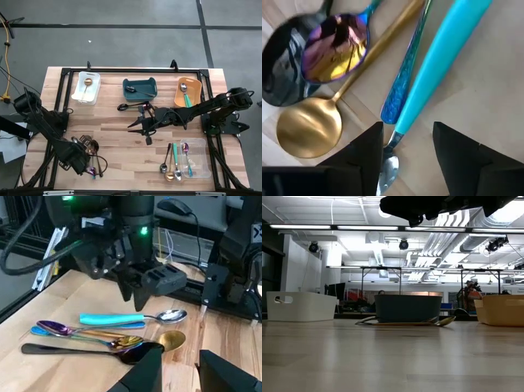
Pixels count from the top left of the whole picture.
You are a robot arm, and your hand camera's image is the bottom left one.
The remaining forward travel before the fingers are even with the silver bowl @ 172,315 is 0.35 metres.
